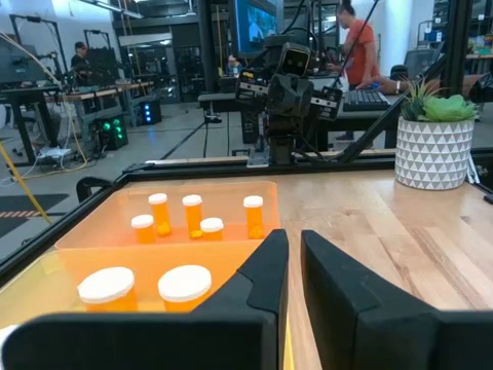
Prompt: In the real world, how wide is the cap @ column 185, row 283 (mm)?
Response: approximately 44 mm

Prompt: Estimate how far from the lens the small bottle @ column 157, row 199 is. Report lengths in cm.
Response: approximately 48.9 cm

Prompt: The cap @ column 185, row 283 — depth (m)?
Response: approximately 0.281 m

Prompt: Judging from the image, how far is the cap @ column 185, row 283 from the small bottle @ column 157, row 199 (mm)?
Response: approximately 236 mm

